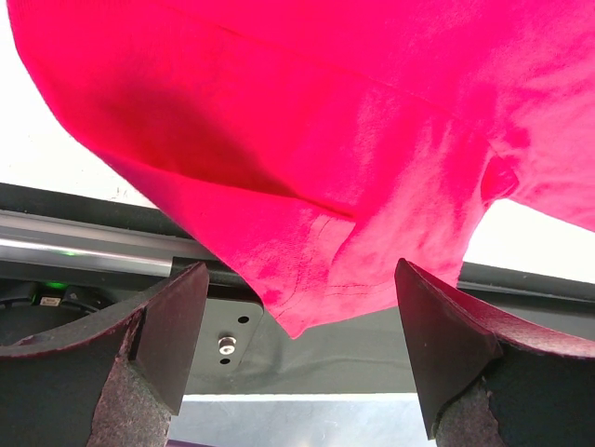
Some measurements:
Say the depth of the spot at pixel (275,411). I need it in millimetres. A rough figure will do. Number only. 290
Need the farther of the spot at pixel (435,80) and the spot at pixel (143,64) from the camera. spot at pixel (435,80)
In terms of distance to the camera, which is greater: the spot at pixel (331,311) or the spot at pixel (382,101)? spot at pixel (331,311)
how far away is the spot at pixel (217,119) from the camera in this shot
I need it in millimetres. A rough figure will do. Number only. 138
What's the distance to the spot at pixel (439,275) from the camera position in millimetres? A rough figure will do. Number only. 220
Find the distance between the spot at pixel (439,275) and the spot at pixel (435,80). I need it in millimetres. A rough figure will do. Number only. 119
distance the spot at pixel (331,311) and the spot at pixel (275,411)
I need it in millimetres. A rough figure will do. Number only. 129
